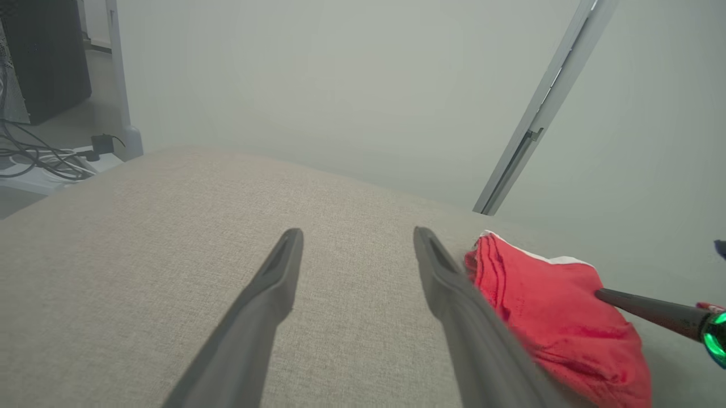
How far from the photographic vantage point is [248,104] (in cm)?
67.7

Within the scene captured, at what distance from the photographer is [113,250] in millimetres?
231

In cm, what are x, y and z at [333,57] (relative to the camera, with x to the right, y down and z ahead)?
(-6.5, -35.6, 62.0)

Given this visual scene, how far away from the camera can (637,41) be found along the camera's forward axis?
1.919ft

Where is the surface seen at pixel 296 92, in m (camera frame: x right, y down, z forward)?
(-0.156, -0.295, 0.658)

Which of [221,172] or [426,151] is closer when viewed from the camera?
[221,172]

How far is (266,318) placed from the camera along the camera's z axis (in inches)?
2.79

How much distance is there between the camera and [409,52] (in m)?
0.616

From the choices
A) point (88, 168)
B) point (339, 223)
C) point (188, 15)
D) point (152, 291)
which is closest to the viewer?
point (152, 291)

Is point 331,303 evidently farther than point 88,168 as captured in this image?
No

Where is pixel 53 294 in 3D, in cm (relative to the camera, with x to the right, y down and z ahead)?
(-22.3, 5.6, 18.9)

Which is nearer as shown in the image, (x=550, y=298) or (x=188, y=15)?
(x=550, y=298)

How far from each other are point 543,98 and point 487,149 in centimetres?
17.0

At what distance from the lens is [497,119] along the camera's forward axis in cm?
68.0

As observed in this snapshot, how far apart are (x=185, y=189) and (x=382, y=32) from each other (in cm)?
52.0

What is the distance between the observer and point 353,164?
744 mm

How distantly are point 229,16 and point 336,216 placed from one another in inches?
21.37

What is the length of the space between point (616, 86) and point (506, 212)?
1.269ft

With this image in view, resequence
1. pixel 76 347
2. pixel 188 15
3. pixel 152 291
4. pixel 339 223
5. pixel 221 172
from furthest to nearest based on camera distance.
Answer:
pixel 188 15
pixel 221 172
pixel 339 223
pixel 152 291
pixel 76 347

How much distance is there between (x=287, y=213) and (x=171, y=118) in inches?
24.04

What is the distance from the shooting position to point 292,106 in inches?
26.57

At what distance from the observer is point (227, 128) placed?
0.712m

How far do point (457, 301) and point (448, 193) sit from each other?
73.6 centimetres
